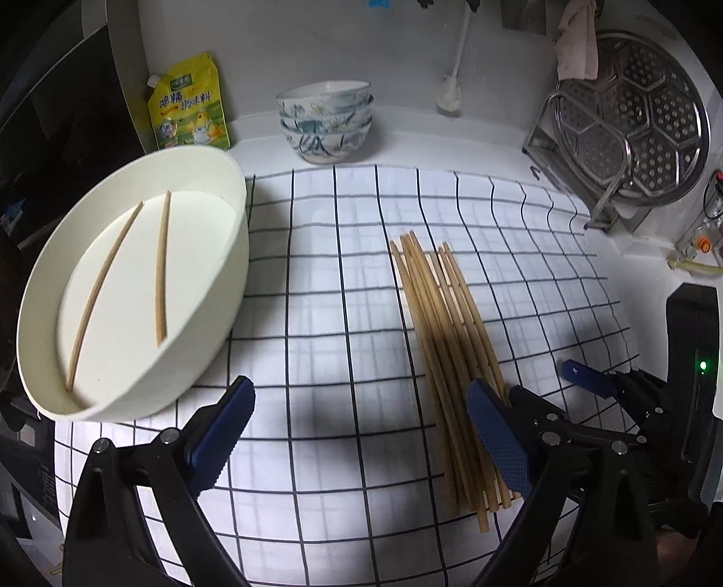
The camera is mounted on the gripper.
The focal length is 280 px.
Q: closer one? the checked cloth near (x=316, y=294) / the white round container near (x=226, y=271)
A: The white round container
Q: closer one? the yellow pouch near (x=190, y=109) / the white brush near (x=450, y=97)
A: The yellow pouch
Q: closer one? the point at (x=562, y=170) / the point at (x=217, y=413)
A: The point at (x=217, y=413)
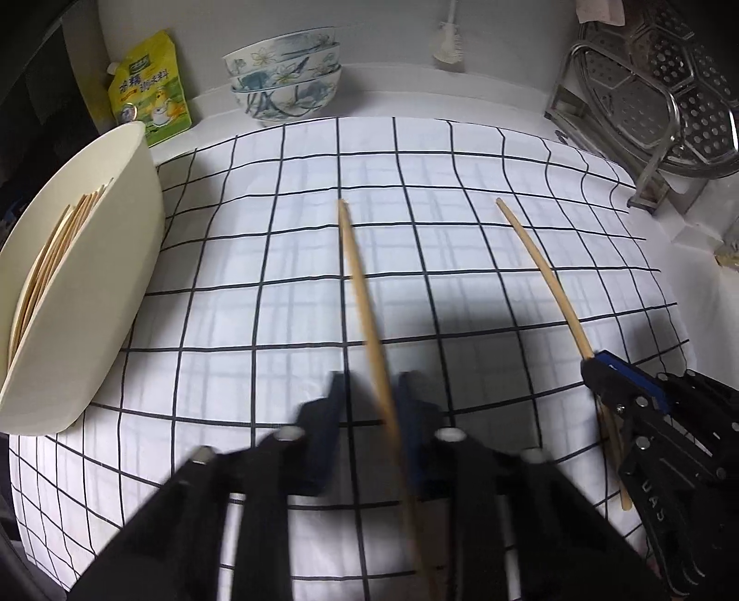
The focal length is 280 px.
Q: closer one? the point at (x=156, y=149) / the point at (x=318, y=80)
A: The point at (x=318, y=80)
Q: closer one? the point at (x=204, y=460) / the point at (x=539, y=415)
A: The point at (x=204, y=460)
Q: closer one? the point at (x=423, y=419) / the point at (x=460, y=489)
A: The point at (x=460, y=489)
